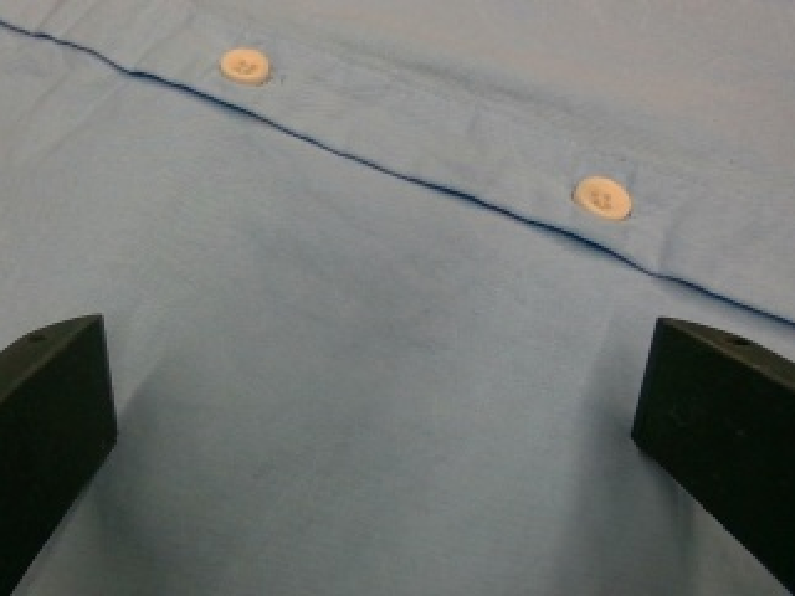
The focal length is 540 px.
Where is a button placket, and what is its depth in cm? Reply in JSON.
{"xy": [602, 197], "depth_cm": 14.9}
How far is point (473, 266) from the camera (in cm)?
13.1
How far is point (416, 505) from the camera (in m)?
0.10
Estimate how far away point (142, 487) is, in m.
0.09
